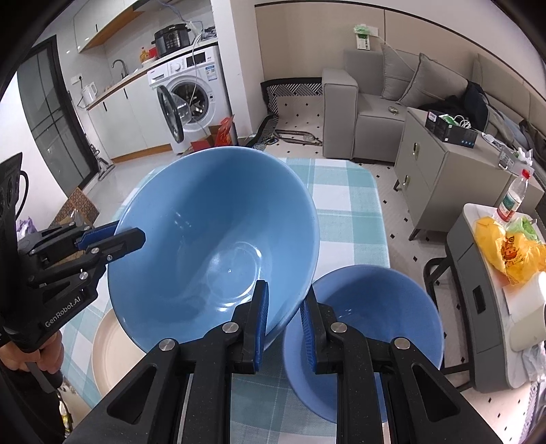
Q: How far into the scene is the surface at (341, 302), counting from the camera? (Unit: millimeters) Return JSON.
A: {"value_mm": 234}
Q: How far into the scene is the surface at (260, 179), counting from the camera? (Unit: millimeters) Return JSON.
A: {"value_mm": 164}
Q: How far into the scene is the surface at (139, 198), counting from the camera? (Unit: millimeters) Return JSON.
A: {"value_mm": 154}
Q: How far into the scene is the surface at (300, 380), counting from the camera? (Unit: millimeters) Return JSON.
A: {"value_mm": 159}
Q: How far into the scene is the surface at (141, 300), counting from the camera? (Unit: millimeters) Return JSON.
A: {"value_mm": 141}
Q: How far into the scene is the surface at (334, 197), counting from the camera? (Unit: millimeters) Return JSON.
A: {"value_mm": 407}
